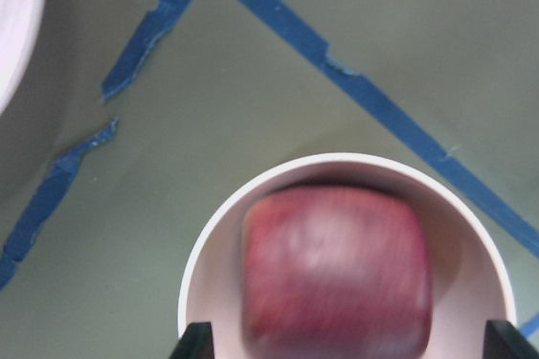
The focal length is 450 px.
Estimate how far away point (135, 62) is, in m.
0.17
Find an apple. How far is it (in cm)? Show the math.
Pixel: (337, 289)
Edges: (242, 282), (430, 282)
Span in pixels = 430 - 242 = 188 px
True span ~ 6.6 cm
Depth = focal length * true span / span in pixels = 450 * 6.6 / 188 = 15.8 cm
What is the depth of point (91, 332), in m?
0.22
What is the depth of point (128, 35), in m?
0.16
